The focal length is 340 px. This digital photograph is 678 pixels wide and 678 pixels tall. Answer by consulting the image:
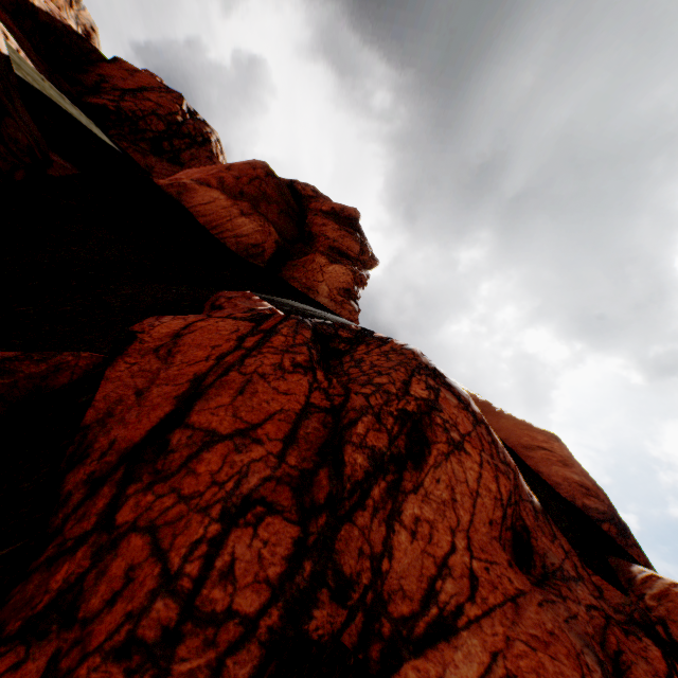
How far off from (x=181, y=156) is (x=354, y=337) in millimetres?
34396

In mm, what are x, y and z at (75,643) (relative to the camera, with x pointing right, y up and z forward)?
(-1721, -1992, 2217)

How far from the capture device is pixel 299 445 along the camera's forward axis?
3.50 m

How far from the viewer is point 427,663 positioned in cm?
287

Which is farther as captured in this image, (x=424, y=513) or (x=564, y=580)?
(x=564, y=580)

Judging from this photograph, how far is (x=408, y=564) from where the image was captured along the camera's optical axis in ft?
10.8

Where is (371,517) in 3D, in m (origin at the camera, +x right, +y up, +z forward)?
(0.32, -1.78, 3.38)

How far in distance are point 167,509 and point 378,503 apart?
1.96 m

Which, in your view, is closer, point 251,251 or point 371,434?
point 371,434

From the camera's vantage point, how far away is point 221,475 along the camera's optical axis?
311 cm

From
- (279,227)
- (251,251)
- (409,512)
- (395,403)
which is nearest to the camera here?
(409,512)

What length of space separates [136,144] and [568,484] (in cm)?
3545

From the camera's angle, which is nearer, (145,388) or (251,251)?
(145,388)

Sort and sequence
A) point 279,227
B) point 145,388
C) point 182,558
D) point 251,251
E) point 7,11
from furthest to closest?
point 7,11 > point 279,227 > point 251,251 > point 145,388 > point 182,558

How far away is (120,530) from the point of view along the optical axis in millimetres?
2854

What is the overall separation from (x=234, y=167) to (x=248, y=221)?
4.13 meters

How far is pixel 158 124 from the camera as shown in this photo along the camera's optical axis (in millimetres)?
29625

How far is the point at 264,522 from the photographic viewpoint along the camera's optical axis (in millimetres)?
2926

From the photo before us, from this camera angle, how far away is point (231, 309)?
645cm

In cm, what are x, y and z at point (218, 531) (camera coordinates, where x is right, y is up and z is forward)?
(-97, -155, 273)

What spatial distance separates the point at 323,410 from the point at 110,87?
38.6 m

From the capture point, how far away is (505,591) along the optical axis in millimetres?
3475

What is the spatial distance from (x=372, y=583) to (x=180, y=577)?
1624mm
